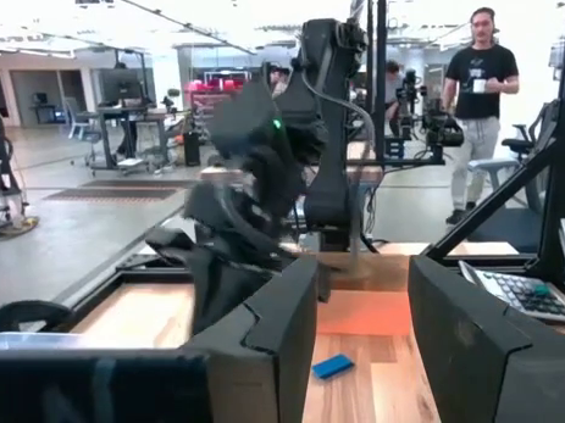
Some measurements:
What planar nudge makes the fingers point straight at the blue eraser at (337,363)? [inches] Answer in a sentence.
The alignment correction needed for the blue eraser at (337,363) in the tool frame is 0.2 inches left and 11.0 inches down.
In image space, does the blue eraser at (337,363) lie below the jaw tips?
Yes.
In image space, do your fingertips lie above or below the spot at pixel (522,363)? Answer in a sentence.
In the picture, the fingertips are above the spot at pixel (522,363).
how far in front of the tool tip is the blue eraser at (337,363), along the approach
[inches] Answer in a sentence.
Measured along the approach axis, the fingertips are short of the blue eraser at (337,363) by 11.0 inches.
